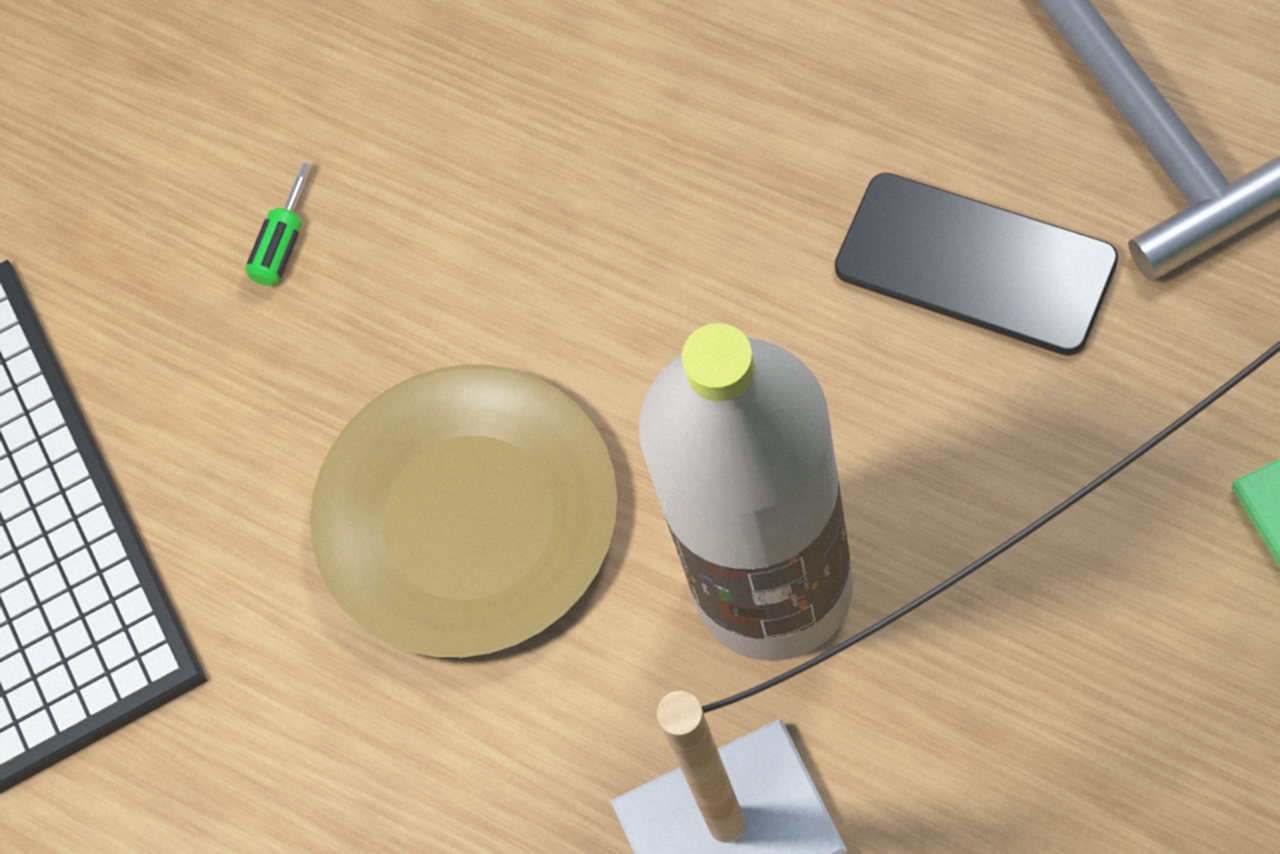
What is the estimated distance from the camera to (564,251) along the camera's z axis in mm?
1408

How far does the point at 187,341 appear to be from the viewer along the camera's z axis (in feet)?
4.652

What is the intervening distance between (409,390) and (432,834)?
0.254 meters

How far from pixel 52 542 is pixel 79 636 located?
0.199 ft

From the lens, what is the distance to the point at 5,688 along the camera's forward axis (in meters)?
1.331

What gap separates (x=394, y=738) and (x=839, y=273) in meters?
0.364

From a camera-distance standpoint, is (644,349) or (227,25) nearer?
(644,349)

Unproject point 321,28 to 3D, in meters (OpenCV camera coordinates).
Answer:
(-0.198, -0.248, 1.489)

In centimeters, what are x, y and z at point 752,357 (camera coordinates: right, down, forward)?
(4.9, -3.0, 103.2)

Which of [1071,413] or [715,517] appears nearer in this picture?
[715,517]

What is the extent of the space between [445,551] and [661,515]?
123 mm

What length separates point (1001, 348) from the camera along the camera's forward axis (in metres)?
1.349

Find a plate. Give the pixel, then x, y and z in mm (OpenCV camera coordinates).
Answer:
(463, 510), at (-100, 47, 1349)

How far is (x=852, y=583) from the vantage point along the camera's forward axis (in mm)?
1301

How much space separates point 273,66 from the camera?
1.483 m

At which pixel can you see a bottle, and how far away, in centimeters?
[750,492], 107.6 centimeters

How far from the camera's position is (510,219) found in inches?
55.93

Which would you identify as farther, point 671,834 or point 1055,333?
point 1055,333

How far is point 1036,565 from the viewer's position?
129.8 cm
